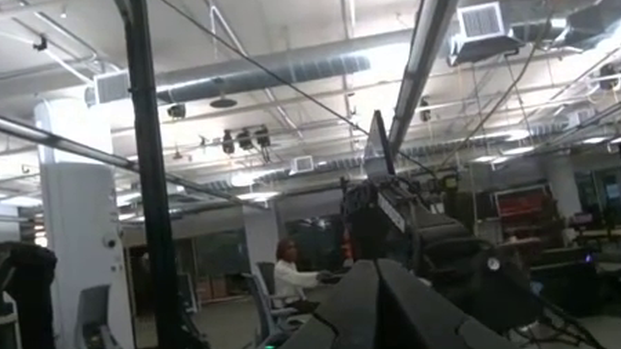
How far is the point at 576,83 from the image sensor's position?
15.541ft

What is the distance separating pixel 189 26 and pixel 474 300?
3284 millimetres

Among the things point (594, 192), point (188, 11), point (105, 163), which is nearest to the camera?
point (188, 11)

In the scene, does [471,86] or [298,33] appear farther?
[471,86]

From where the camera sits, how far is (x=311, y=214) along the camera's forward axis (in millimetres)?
4736

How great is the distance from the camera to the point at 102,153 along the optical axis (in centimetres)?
374.3

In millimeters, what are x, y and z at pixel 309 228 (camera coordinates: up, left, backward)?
(-560, 1, -4619)

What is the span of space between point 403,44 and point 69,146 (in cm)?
273.3

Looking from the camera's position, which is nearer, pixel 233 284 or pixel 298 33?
pixel 298 33

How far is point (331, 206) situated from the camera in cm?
475.8

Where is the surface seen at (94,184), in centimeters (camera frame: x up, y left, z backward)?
(-8.3, 173.8, -369.2)

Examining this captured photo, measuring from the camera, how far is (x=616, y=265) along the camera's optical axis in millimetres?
3745

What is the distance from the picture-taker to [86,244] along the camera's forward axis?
3555 mm

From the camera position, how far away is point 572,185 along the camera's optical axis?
451.1 centimetres

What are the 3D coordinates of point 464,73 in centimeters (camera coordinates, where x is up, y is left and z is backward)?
(98.7, -151.8, -438.9)

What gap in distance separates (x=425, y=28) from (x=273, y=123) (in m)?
2.40

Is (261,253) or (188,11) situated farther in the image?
(261,253)

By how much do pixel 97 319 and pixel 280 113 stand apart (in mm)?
2614

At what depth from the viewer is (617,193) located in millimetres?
4425

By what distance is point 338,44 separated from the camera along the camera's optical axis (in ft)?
11.20

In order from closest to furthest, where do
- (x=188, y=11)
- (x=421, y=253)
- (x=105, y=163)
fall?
(x=421, y=253)
(x=188, y=11)
(x=105, y=163)

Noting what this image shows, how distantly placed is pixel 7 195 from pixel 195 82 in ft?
9.56

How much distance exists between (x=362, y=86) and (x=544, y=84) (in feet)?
6.59
